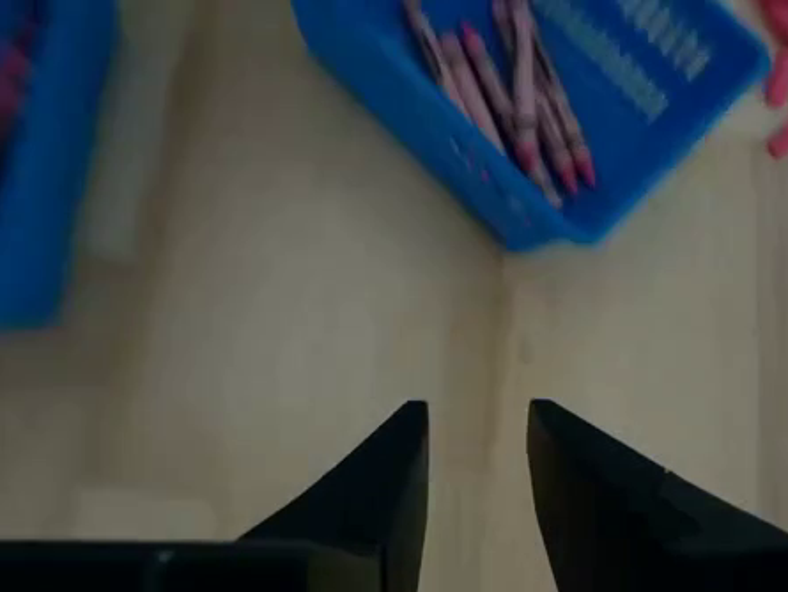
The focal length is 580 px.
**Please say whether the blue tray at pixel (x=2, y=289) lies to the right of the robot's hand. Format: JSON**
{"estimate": false}

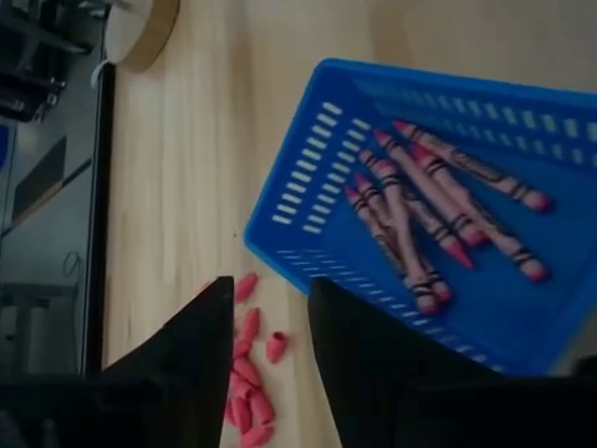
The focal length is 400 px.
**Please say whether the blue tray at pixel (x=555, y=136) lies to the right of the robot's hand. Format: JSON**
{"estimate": true}

